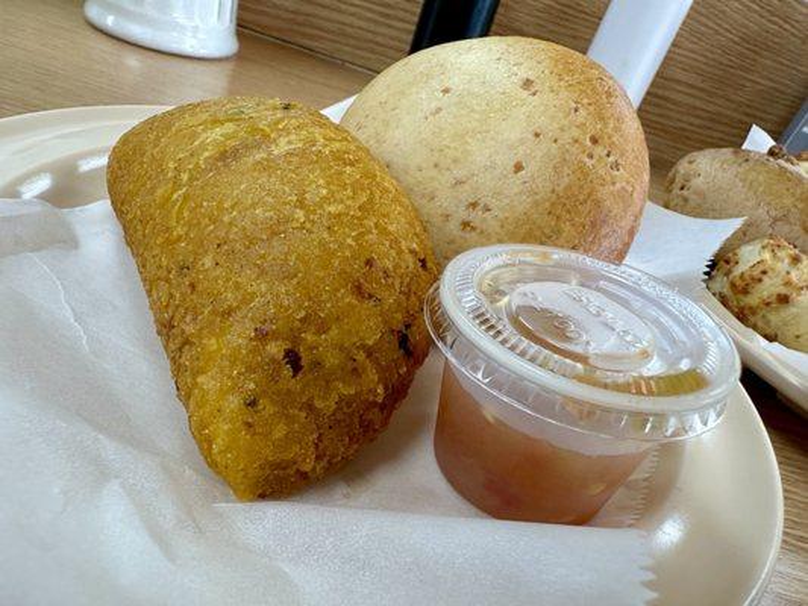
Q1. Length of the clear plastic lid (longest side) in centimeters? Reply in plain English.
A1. Estimated 6.6 cm.

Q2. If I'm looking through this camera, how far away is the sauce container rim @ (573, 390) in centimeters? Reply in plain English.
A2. It's about 21.0 cm away.

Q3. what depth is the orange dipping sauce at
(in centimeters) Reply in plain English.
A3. Approximately 23.0 cm.

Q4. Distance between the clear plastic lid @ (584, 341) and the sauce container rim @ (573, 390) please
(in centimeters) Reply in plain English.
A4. Straight line: 2.0 cm.

